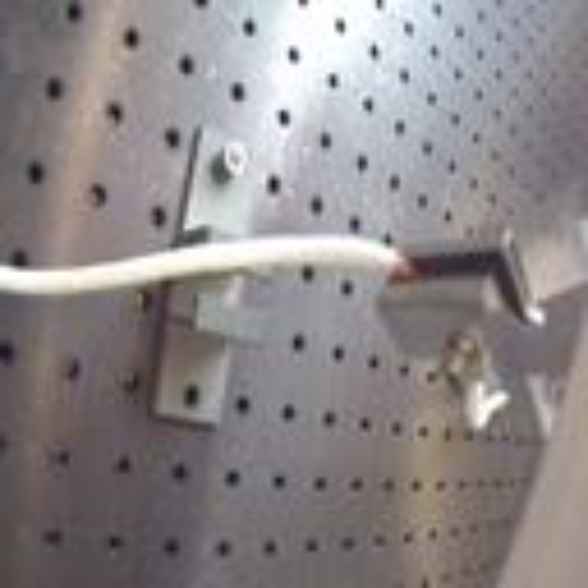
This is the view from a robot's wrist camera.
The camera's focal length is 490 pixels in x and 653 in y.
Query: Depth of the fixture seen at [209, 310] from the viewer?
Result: Roughly 0.161 m.
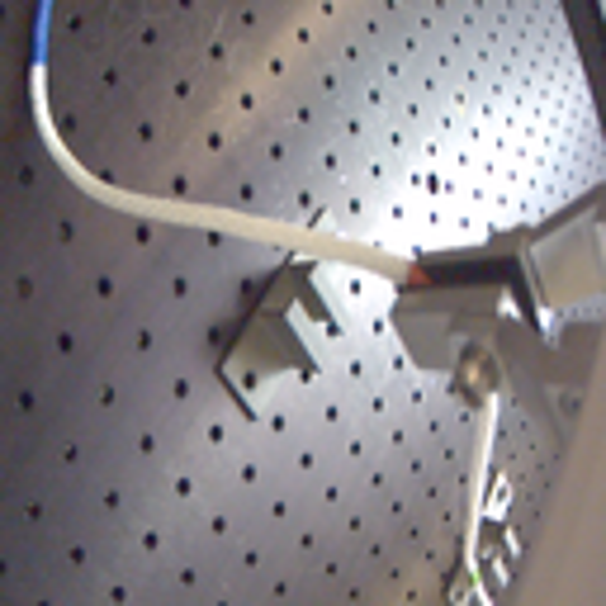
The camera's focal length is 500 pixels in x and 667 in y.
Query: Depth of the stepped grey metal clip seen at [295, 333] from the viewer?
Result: Roughly 0.220 m.
